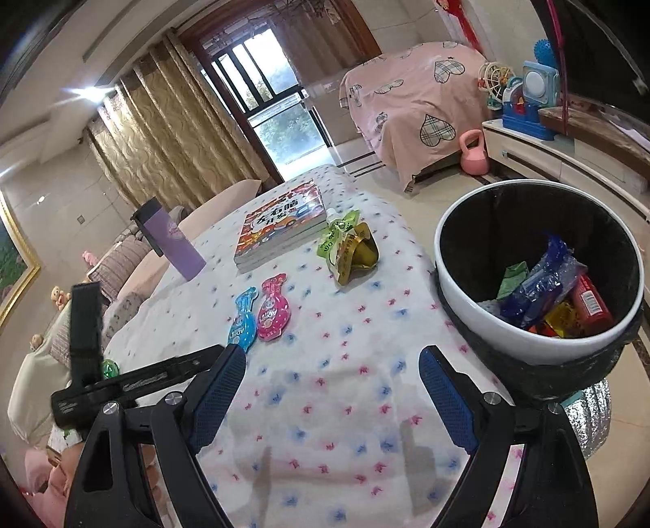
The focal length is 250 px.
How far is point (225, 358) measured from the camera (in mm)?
96

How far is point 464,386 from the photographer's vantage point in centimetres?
7.6

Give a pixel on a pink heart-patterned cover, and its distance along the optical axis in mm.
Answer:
[406,102], 1090 mm

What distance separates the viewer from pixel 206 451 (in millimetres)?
174

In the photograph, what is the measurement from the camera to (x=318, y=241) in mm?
344

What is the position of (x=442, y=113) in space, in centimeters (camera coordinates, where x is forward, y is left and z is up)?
(99.3, -57.9, 86.1)

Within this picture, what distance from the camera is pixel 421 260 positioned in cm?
23.2

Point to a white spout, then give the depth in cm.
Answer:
(332,217), 33.8 cm

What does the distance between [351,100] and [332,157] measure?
3.886 feet

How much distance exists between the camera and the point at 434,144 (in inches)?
43.67

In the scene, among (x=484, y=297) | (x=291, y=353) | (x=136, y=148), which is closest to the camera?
(x=291, y=353)

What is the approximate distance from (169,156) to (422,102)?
2.185 metres

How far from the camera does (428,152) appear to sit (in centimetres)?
114.2

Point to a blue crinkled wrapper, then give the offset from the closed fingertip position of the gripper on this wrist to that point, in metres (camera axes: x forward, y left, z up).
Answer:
(540, 280), offset (0.042, -0.192, 0.035)

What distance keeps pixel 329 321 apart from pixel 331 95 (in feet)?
11.337

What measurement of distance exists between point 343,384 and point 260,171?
2.253 m

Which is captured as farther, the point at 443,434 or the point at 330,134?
the point at 330,134

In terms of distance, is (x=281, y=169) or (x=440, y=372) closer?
(x=440, y=372)

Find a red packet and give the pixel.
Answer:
(593, 305)

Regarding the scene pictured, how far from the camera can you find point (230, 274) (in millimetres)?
399

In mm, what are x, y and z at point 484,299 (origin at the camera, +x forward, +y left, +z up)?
(262, -186, -24)

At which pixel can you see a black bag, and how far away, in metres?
(479, 296), 0.259 metres
